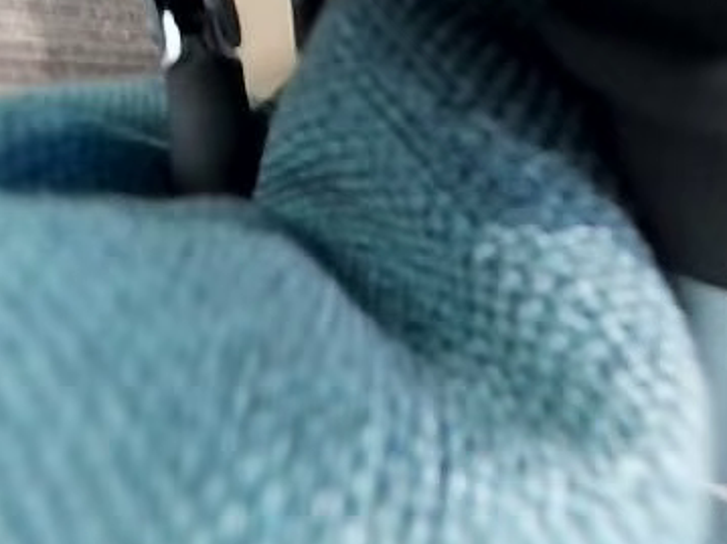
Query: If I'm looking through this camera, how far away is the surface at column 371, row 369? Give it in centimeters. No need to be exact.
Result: ~6 cm
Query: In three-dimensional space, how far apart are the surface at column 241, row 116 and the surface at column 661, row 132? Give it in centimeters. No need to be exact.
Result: ~7 cm
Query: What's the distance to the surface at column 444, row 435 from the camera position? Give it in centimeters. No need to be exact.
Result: ~6 cm
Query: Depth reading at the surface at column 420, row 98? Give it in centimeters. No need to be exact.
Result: ~7 cm
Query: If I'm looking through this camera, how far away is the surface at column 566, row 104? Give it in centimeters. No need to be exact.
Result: ~7 cm
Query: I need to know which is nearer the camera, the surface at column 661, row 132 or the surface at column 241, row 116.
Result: the surface at column 661, row 132
